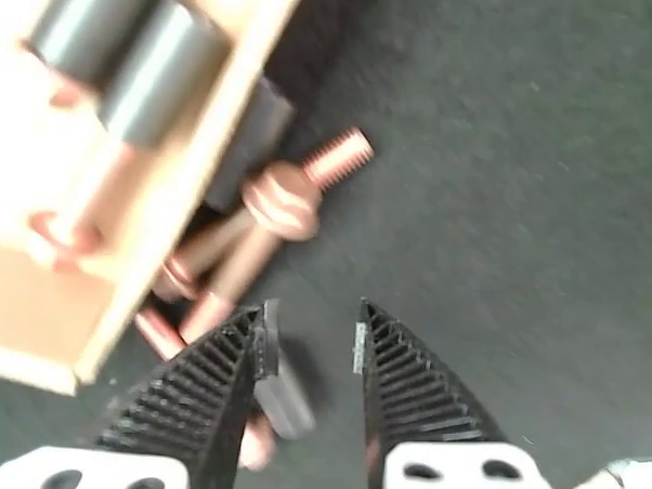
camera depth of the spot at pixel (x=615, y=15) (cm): 13
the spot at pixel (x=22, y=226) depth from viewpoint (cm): 15
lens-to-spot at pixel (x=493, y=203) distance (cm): 16
